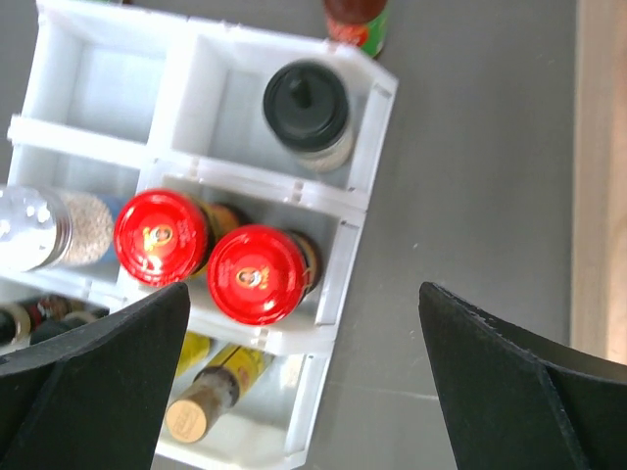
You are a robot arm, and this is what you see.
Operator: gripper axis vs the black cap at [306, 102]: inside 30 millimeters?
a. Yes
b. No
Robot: a. Yes
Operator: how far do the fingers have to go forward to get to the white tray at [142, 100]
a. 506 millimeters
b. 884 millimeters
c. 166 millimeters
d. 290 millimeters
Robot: d. 290 millimeters
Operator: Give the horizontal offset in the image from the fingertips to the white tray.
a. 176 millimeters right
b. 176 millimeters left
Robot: b. 176 millimeters left
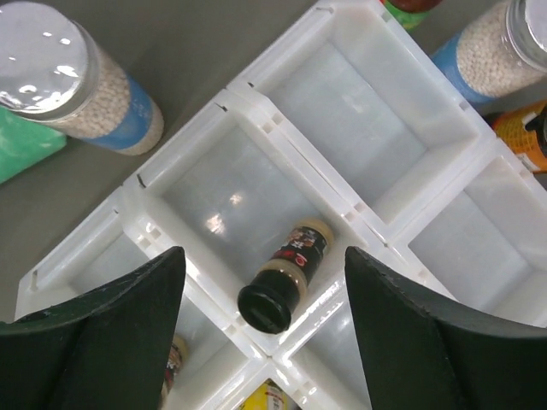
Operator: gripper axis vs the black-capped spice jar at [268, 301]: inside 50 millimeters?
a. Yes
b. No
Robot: b. No
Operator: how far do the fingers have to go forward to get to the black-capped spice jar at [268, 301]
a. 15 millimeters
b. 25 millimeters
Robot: a. 15 millimeters
